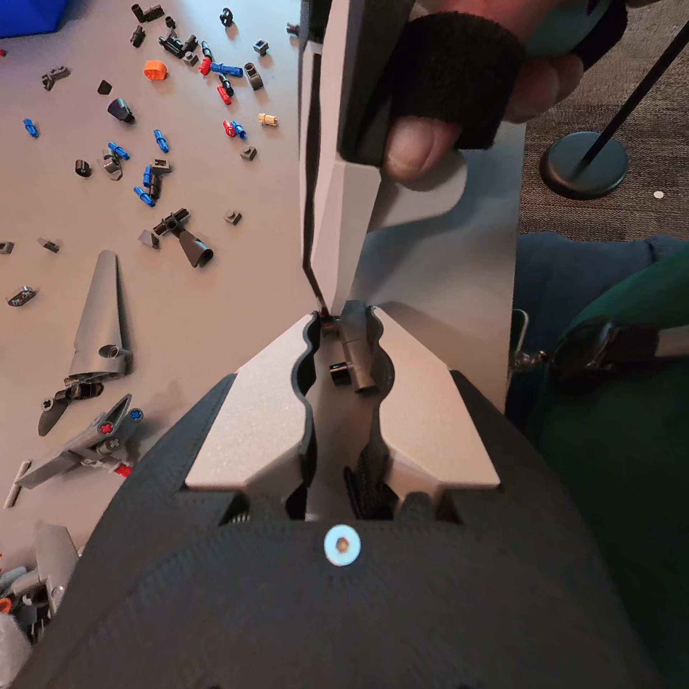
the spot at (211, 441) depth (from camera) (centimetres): 7.2
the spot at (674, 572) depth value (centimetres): 8.4
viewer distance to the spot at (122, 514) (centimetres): 5.7
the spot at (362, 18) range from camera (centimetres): 6.4
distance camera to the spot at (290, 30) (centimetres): 20.5
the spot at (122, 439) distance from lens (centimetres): 13.6
